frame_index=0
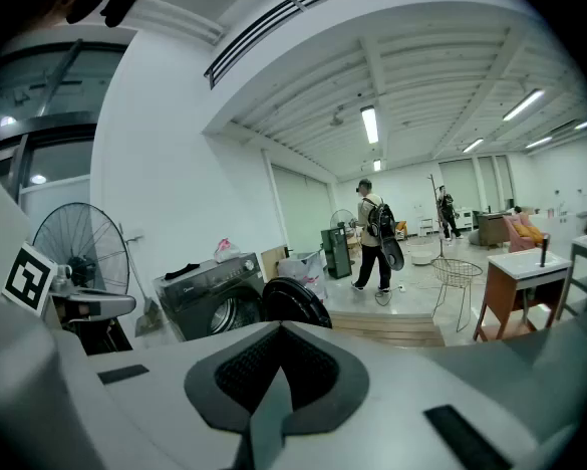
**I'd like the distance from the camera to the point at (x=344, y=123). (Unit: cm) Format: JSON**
{"value_cm": 238}

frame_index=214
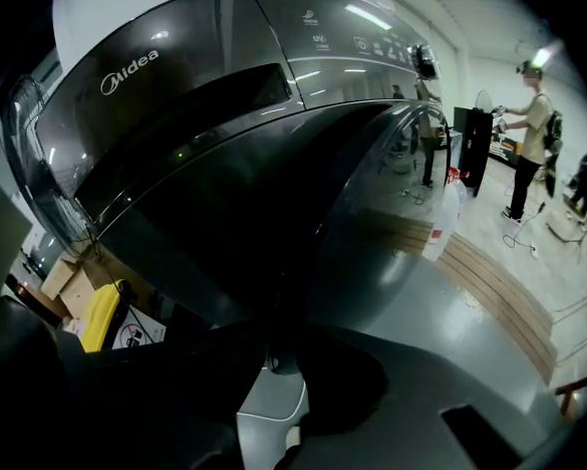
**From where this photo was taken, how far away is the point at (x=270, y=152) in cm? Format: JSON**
{"value_cm": 10}

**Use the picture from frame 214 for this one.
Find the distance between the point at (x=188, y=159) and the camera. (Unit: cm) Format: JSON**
{"value_cm": 8}

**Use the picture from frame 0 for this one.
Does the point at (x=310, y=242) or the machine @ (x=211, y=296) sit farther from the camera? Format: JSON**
{"value": "point at (x=310, y=242)"}

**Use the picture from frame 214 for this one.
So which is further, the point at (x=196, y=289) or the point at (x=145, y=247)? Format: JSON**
{"value": "point at (x=196, y=289)"}

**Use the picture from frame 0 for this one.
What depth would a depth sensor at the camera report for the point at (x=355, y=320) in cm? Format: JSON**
{"value_cm": 143}

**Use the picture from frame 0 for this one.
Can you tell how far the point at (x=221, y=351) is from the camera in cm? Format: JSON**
{"value_cm": 6}

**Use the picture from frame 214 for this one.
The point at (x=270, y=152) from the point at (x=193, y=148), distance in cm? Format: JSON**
{"value_cm": 5}

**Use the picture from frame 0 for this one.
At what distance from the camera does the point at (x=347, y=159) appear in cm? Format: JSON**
{"value_cm": 421}

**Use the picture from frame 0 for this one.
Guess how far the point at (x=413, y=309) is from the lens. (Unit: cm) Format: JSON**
{"value_cm": 138}

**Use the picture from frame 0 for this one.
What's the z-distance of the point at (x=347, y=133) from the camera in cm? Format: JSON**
{"value_cm": 276}

